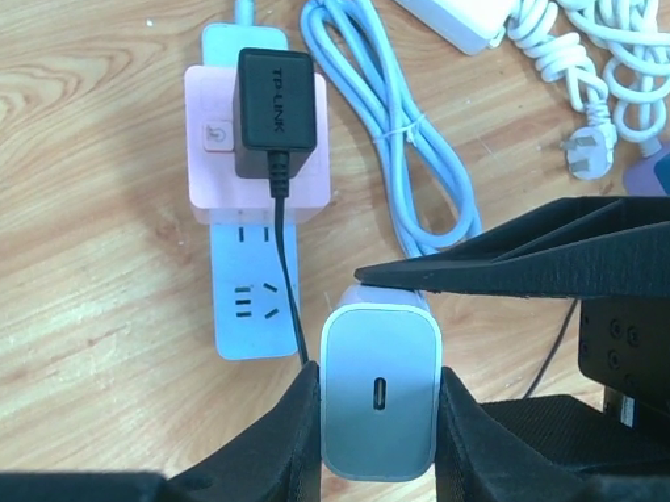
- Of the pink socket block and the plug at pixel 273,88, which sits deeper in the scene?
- the pink socket block
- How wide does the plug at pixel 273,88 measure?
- 2.7 cm
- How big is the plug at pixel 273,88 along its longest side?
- 4.9 cm
